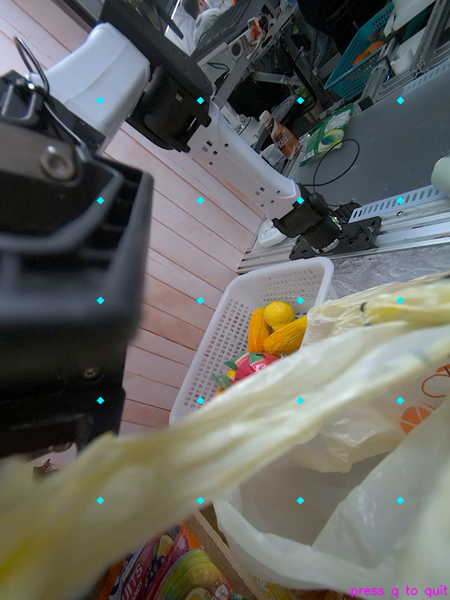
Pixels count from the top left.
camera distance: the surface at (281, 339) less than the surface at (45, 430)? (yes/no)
no
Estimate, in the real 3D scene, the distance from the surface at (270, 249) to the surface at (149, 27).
around 50.8 cm
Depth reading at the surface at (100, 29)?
around 28.1 cm
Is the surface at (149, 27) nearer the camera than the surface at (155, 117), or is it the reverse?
the surface at (149, 27)
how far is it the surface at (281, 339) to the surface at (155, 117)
around 37.7 cm
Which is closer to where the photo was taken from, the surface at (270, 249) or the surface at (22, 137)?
the surface at (22, 137)
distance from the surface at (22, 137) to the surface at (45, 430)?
around 8.4 cm
